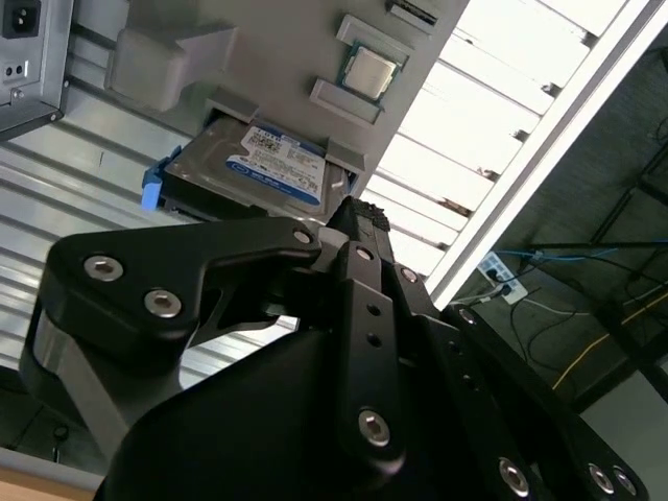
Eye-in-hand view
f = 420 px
please estimate depth for point [548, 285]
Report lengths in centimetres. Round it.
137

Need depth of point [384, 173] from the camera. Report lengths in centimetres. Round it.
36

What depth does the camera see point [624, 404] at? Report lengths in centimetres. Round it.
153

Calculate the distance from point [66, 270] to point [276, 19]. Report lengths in centimetres. Round it.
28

Is it the case that point [276, 19] is closer to the camera than point [149, 398]?
no

Find the depth of point [66, 270]. Report lengths in centimetres. Round it.
7

Please tell me the depth of point [303, 468] as seen from the camera. Report lengths in centimetres. Round it.
6

